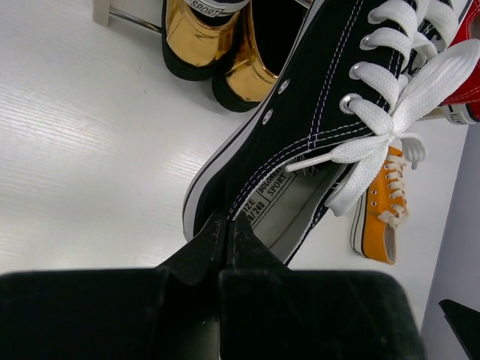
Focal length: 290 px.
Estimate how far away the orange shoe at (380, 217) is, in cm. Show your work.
True size ≈ 20.1 cm
Opposite edges: (369, 258), (399, 150)
Size in the image = √((399 − 369)² + (258 − 150)²) = 112 px
Depth = focal length × true size ÷ size in the image = 290 × 20.1 ÷ 112 = 52.0 cm
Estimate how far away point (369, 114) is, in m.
0.12
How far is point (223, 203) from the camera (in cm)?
13.9
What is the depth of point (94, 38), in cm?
33.8
